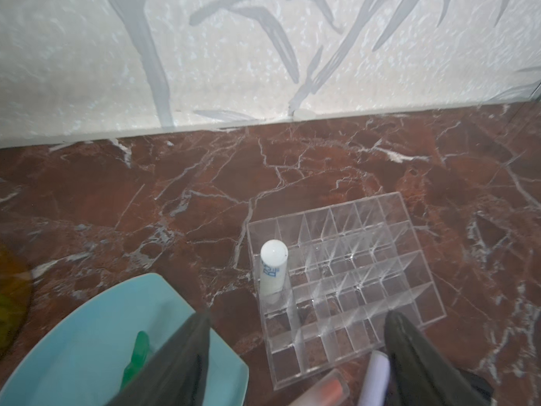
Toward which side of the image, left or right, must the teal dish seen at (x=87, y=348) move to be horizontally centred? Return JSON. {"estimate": "right"}
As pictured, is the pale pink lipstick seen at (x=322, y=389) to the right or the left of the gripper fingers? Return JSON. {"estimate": "right"}
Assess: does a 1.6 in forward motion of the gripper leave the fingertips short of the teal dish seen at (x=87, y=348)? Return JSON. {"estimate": true}
